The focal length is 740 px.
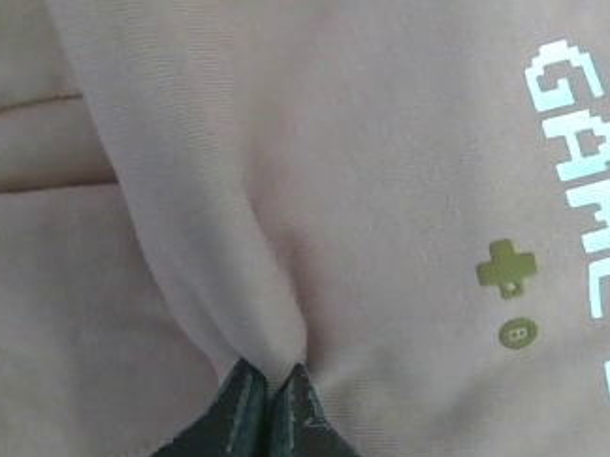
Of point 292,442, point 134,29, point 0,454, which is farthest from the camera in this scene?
point 0,454

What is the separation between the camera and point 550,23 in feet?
0.494

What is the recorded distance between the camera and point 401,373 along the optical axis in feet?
0.518

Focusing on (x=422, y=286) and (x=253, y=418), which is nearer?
(x=253, y=418)

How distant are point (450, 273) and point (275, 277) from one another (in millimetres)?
37

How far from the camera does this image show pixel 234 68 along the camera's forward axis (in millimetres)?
150

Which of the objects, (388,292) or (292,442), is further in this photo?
(388,292)

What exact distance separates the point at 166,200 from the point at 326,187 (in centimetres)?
3.3

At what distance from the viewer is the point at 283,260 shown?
0.159 m

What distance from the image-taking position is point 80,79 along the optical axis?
0.473 feet

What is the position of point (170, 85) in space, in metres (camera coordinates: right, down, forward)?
(-0.026, -0.027, 0.143)

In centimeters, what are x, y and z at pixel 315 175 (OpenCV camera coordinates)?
(0.2, -1.1, 15.7)

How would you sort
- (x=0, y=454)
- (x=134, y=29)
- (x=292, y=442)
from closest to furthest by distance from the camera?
(x=292, y=442) → (x=134, y=29) → (x=0, y=454)

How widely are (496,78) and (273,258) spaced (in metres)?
0.059

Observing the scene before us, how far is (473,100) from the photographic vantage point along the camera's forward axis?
0.152 m

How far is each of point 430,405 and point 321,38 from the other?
0.080 meters

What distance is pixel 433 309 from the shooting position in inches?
6.19

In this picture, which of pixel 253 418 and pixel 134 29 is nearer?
pixel 253 418

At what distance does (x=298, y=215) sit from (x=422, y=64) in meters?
0.040

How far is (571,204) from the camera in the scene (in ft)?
0.511

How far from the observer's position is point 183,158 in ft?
0.479

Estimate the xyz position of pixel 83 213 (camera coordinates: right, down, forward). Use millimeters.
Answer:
(-50, -3, 169)

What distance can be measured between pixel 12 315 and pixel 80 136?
4.6 cm
